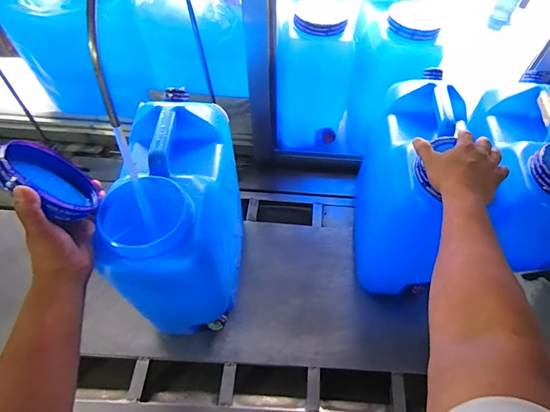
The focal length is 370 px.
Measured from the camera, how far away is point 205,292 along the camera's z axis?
1.925ft

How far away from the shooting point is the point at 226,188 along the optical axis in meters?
0.64

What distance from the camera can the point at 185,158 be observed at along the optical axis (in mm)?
617

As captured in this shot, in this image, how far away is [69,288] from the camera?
1.484 feet

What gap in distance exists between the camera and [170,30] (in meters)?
0.86

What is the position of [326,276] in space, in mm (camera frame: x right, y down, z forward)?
(125, 163, 877)

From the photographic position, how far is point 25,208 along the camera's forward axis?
0.42m

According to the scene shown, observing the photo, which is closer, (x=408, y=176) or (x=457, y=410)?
(x=457, y=410)

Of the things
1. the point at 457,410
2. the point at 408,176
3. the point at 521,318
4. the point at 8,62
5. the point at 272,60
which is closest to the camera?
the point at 457,410

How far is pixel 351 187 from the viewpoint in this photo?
37.23 inches

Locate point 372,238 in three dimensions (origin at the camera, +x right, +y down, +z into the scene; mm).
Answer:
(194, 63, 723)

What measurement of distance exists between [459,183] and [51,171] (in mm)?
533

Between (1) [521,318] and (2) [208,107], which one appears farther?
(2) [208,107]

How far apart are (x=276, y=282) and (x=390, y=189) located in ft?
1.26

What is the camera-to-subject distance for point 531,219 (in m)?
0.59

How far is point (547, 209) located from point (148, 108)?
2.176 ft

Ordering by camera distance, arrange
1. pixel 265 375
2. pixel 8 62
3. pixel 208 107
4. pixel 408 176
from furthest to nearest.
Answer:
pixel 8 62 → pixel 265 375 → pixel 208 107 → pixel 408 176

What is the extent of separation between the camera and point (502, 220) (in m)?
0.62

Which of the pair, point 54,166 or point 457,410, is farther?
point 54,166

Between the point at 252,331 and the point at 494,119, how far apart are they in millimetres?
663

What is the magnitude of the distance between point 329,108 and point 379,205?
0.38 meters

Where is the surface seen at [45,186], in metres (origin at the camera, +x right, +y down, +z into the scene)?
(-0.285, -0.027, 0.493)

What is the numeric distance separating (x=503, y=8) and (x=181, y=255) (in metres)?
0.87
